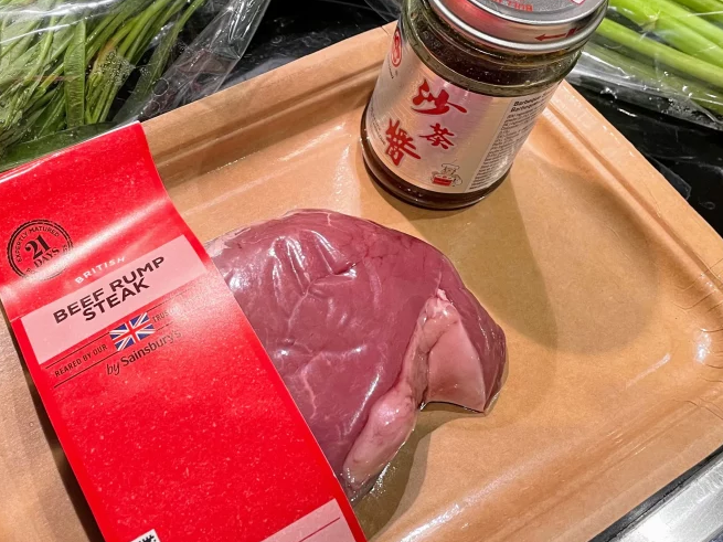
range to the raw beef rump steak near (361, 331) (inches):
12.5
